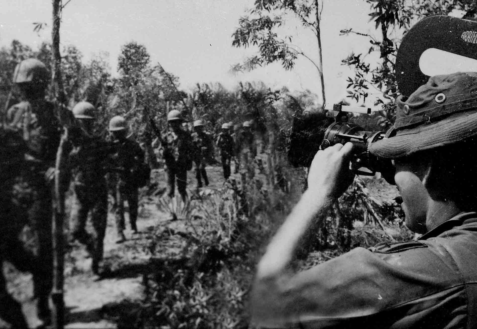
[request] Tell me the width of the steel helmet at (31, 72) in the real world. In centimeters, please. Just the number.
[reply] 19.3
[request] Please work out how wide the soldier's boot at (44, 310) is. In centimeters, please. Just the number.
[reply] 9.5
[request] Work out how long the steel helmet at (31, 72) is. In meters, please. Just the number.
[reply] 0.292
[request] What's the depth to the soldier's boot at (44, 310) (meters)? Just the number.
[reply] 3.442
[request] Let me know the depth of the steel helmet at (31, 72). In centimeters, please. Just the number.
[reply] 374.5
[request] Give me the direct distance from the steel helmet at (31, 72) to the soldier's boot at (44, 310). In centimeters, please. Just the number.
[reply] 190.3
